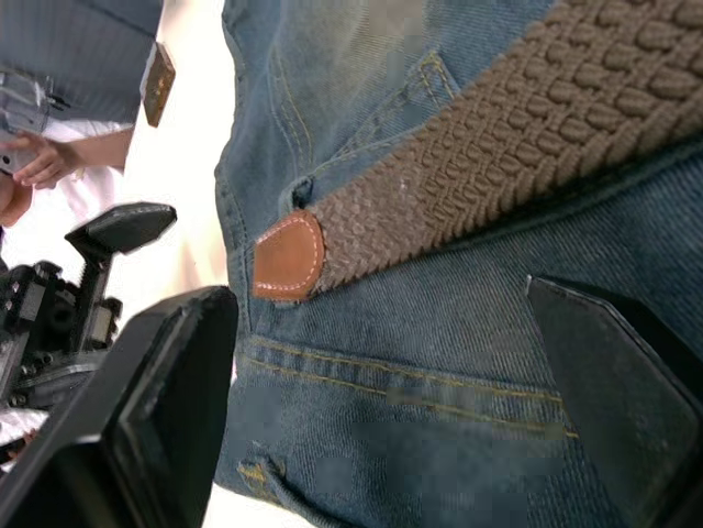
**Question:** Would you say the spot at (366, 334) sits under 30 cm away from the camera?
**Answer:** yep

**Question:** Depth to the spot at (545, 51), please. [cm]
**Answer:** about 9.0 cm

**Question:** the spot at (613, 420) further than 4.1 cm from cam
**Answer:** yep

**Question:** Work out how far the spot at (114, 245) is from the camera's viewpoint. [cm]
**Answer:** about 24.0 cm

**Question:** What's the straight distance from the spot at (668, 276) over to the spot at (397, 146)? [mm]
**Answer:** about 85 mm

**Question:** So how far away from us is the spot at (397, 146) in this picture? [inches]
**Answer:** about 5.5 in

